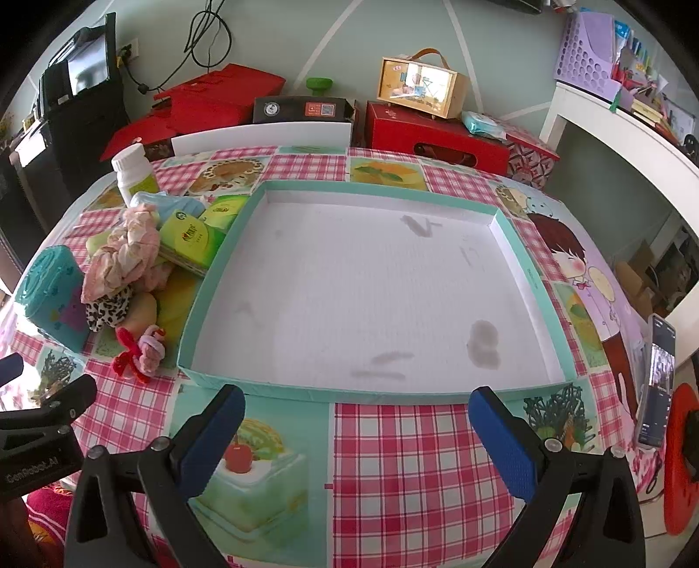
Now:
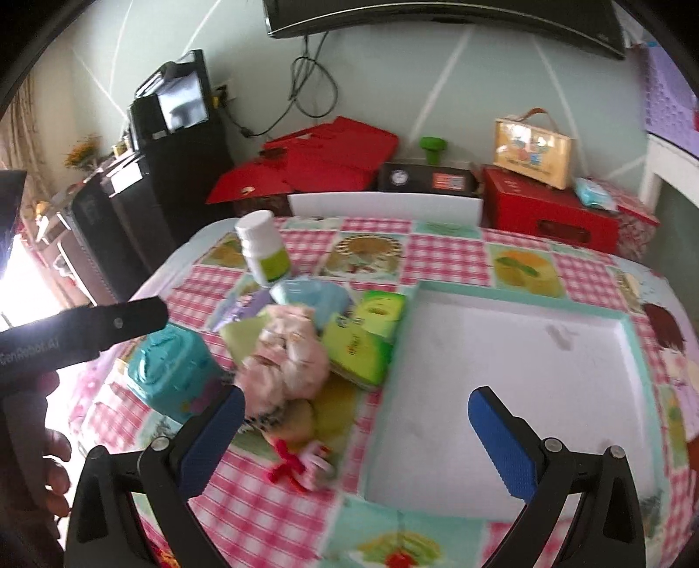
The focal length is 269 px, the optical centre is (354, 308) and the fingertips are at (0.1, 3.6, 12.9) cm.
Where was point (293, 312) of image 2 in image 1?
[139, 210]
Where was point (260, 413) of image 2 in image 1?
[100, 296]
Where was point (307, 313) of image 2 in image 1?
[148, 208]
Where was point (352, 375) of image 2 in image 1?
[187, 261]
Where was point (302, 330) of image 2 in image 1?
[140, 219]
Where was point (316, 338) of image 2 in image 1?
[156, 229]
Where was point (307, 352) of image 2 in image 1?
[141, 236]
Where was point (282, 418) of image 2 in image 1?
[127, 309]
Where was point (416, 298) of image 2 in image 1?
[257, 196]
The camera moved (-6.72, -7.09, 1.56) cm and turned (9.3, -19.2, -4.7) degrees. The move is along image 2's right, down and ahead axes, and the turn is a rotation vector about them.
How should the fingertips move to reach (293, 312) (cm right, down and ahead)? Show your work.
In image 1: (139, 210)
Lens distortion: too large to triangulate
Estimated depth ≈ 21.8 cm
Right of the camera = (x - centre x) × depth / focal length = (293 - 354) × 21.8 / 269 = -4.9 cm
Down from the camera = (y - centre y) × depth / focal length = (312 - 308) × 21.8 / 269 = 0.3 cm
Offset = (right, down, depth) - fingertips = (-4.9, 0.3, 21.8) - (0.1, 3.6, 12.9) = (-5.0, -3.3, 8.9) cm
Between the fingers? no
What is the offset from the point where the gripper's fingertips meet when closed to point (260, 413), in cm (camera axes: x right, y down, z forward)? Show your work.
In image 1: (100, 296)
Lens distortion: too large to triangulate
Estimated depth ≈ 17.0 cm
Right of the camera ≈ -6.6 cm
Down from the camera ≈ 7.4 cm
Offset = (right, down, depth) - fingertips = (-6.6, 7.4, 17.0) - (0.1, 3.6, 12.9) = (-6.7, 3.8, 4.1) cm
Between the fingers? no
